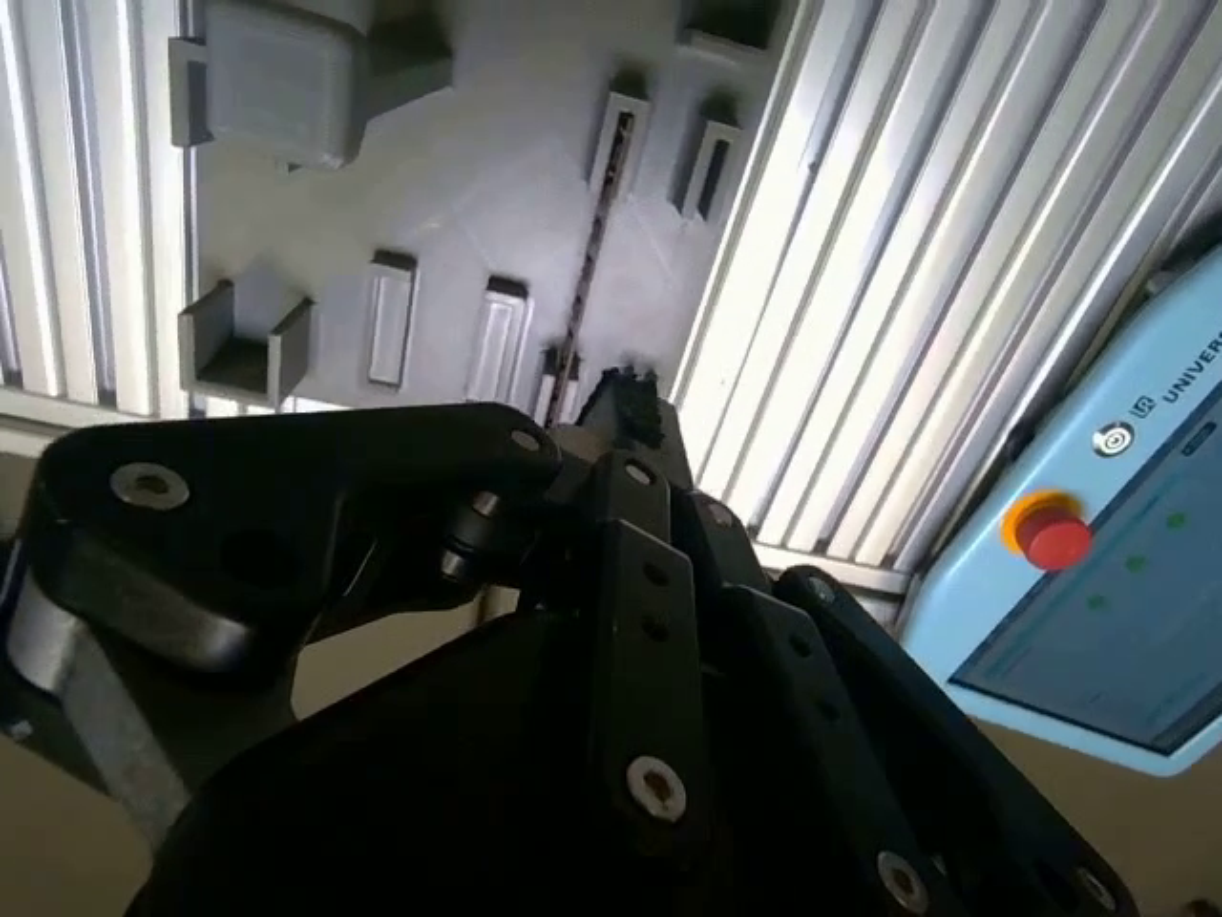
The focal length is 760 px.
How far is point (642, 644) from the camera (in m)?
0.080
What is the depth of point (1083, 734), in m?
0.435
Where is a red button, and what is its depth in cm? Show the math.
Position in the image: (1054, 539)
Edge pixels: (1040, 508), (1069, 567)
Span in the image = sqrt((1069 - 1040)^2 + (567 - 508)^2) = 66 px
True span ≈ 3.0 cm
Depth = focal length * true span / span in the image = 760 * 3.0 / 66 = 34.5 cm
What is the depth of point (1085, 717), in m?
0.428
